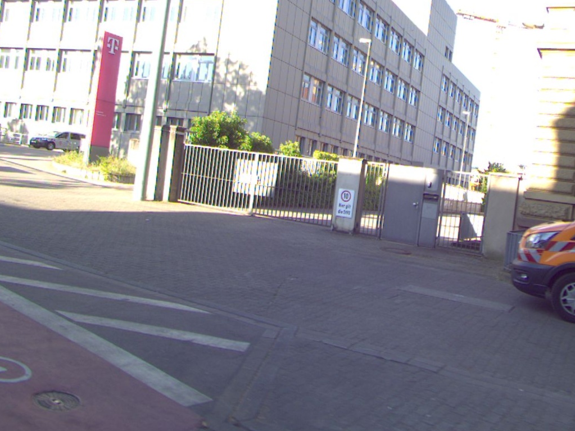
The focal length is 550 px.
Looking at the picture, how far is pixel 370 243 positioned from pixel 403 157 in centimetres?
5813

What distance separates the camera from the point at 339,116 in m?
53.8

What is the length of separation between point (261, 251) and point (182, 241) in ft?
5.15

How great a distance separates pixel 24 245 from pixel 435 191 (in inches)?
368

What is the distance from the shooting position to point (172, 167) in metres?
18.6

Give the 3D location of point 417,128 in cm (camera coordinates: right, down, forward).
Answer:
(1771, -1132, 7361)

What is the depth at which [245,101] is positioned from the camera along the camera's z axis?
4376cm

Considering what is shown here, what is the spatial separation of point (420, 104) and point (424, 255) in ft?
211

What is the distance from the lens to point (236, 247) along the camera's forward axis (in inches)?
441

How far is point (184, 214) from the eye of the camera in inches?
628

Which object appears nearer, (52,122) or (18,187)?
(18,187)

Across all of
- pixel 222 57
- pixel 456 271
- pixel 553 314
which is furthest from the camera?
pixel 222 57

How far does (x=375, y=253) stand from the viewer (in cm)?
1230

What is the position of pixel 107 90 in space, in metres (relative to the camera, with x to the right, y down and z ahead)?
(-8.20, -5.56, 26.65)

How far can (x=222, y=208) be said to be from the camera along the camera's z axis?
17997 mm

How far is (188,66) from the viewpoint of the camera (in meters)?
49.3

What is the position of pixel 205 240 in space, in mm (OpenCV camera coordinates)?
(-1640, 491, 11723)

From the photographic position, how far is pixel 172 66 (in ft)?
157

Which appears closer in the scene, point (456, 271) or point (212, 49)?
point (456, 271)

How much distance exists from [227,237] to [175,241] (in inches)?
53.4

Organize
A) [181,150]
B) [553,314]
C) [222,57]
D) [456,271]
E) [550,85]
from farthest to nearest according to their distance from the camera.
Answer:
[222,57] → [181,150] → [550,85] → [456,271] → [553,314]

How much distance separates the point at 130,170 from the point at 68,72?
3279 cm
